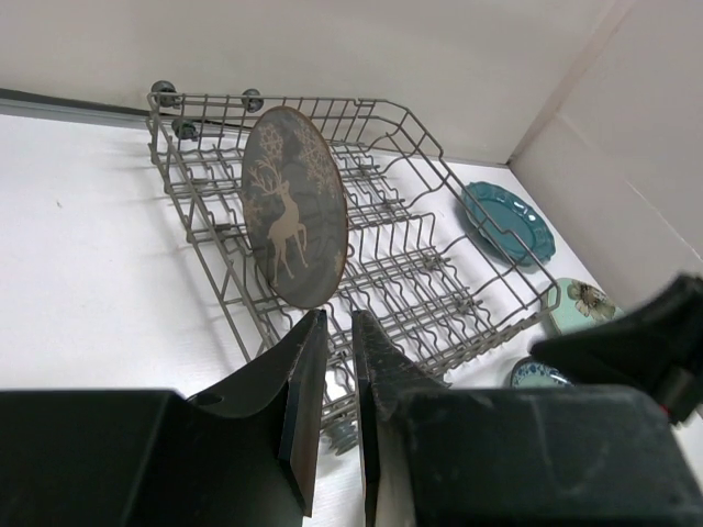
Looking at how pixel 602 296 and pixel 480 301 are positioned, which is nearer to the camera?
pixel 480 301

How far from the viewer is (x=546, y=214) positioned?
38.08 inches

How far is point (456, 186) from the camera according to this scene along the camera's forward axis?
84.4 centimetres

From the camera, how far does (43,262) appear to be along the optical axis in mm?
426

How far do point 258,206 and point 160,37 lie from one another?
11.12 inches

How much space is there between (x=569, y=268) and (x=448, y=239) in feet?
0.924

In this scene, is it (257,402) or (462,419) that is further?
(257,402)

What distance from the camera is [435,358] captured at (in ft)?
1.760

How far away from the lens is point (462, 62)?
0.764 meters

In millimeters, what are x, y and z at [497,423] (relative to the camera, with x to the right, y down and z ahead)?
(11, 11, 32)

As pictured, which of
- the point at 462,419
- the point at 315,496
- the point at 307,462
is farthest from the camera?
the point at 315,496

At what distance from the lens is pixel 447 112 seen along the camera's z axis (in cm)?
84.2

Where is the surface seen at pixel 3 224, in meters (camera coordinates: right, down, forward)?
(-0.358, -0.046, 0.434)

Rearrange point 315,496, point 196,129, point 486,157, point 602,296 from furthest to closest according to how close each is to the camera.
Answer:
point 486,157 → point 602,296 → point 196,129 → point 315,496

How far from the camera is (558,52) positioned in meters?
0.827

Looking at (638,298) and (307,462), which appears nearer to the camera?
(307,462)

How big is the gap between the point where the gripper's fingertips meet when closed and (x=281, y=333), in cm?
34.6

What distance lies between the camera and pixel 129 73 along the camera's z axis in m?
0.579

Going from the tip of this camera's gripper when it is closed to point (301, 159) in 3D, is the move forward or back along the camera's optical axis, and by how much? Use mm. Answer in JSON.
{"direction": "forward", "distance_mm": 263}

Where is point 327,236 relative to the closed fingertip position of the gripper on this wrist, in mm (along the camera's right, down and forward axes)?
(-19, -47, 257)

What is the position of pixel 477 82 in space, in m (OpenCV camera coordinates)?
(0.233, -0.355, 0.811)

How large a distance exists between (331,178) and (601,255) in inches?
27.91

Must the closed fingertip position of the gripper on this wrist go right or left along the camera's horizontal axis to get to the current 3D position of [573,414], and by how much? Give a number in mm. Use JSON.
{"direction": "right", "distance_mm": 22}

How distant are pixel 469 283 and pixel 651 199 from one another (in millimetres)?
414

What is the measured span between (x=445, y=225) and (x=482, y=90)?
0.301 meters

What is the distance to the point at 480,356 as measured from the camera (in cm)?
58.4

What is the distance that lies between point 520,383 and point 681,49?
644mm
